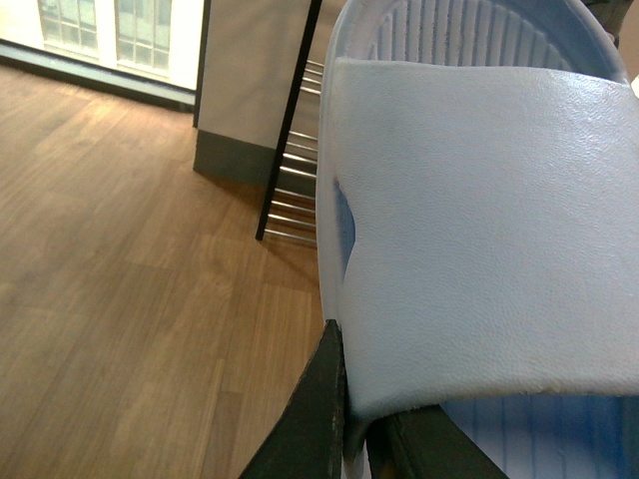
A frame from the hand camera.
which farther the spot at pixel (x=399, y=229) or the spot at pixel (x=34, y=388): The spot at pixel (x=34, y=388).
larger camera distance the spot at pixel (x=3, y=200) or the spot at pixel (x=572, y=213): The spot at pixel (x=3, y=200).
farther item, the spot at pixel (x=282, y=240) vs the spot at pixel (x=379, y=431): The spot at pixel (x=282, y=240).
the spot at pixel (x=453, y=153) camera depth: 83 mm.
